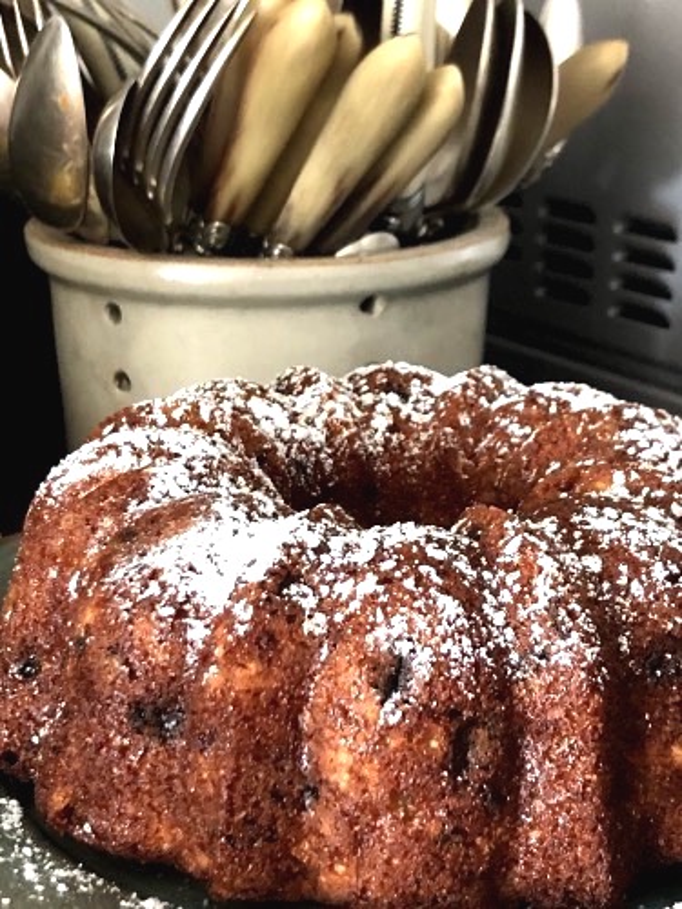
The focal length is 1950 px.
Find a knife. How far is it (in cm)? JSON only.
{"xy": [351, 139], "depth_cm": 65.6}
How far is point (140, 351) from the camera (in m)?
0.686
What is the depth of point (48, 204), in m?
0.679
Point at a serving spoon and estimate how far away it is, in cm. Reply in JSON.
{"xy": [51, 129], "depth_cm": 66.8}
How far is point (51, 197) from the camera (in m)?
0.677
